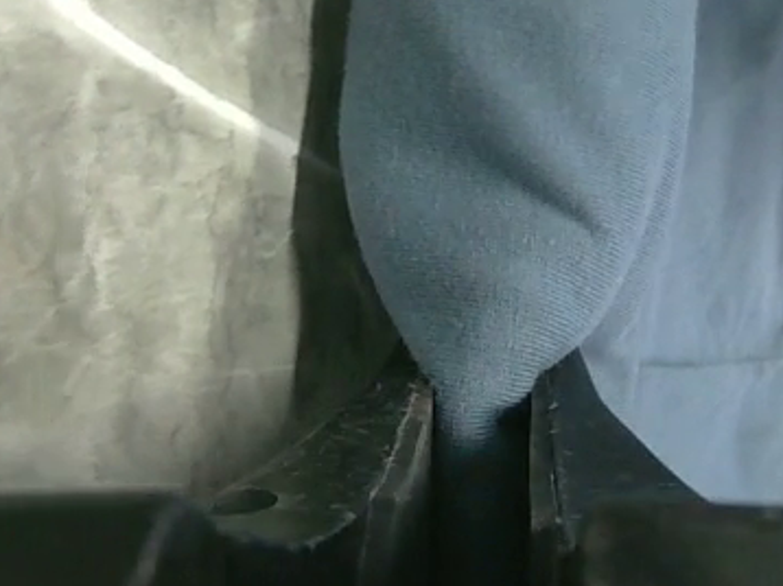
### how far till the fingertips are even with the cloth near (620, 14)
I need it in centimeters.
2 cm

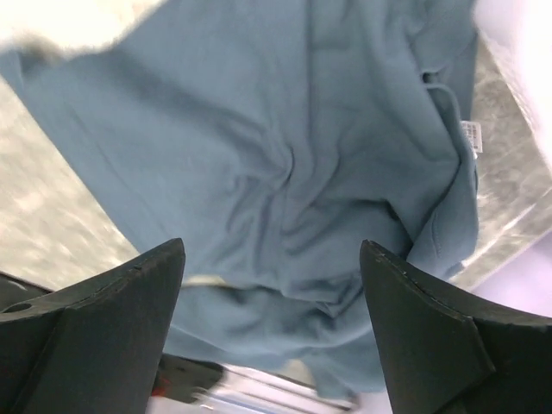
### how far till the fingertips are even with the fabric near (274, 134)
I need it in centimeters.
11 cm

